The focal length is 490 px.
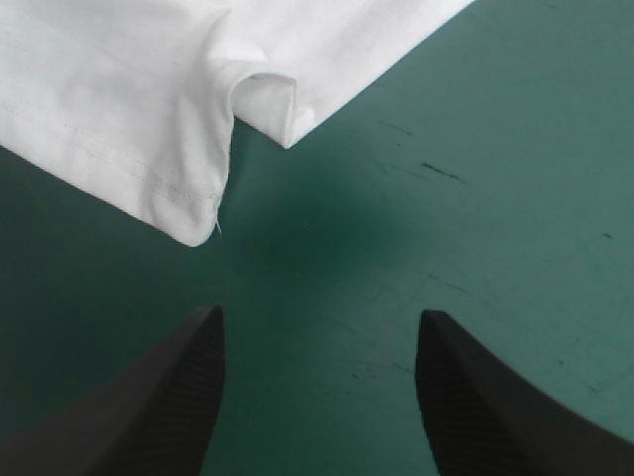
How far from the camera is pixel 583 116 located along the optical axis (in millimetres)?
206

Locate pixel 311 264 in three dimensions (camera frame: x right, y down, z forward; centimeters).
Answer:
(-0.2, 2.2, 21.5)

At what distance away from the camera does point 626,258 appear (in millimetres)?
213

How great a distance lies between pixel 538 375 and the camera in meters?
0.221

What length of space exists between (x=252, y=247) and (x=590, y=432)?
0.159 meters

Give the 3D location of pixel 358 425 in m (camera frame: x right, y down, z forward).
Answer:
(0.019, 0.096, 0.224)

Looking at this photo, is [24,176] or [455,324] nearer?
[455,324]

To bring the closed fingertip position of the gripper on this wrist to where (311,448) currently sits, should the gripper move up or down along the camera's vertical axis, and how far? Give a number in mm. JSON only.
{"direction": "down", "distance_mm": 75}

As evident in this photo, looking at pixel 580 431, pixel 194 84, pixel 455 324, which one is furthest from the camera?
pixel 194 84

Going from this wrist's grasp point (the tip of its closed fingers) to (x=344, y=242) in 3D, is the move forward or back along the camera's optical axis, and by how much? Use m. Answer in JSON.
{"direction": "forward", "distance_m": 0.091}

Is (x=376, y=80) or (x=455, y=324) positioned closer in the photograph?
(x=455, y=324)

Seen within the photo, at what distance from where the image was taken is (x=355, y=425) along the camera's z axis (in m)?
0.225

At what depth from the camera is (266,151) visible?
8.20 inches

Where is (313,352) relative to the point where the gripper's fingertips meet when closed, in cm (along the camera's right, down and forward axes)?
(-0.2, 3.0, 9.8)

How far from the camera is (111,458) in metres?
0.061

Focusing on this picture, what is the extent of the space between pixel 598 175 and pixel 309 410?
0.533 feet

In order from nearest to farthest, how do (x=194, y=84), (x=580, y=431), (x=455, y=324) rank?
(x=580, y=431) → (x=455, y=324) → (x=194, y=84)

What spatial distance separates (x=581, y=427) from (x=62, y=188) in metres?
0.206

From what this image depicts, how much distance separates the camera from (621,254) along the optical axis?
0.700 feet

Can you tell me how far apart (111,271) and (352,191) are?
11.1 centimetres

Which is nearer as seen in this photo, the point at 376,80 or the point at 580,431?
the point at 580,431

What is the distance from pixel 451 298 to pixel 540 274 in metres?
0.040

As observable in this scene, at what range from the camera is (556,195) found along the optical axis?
0.210 metres

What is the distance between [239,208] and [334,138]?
5.1 centimetres

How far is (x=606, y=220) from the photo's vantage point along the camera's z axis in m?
0.211

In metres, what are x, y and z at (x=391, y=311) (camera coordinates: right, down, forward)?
(0.034, 0.043, 0.217)

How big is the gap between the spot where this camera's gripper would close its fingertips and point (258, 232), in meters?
0.098
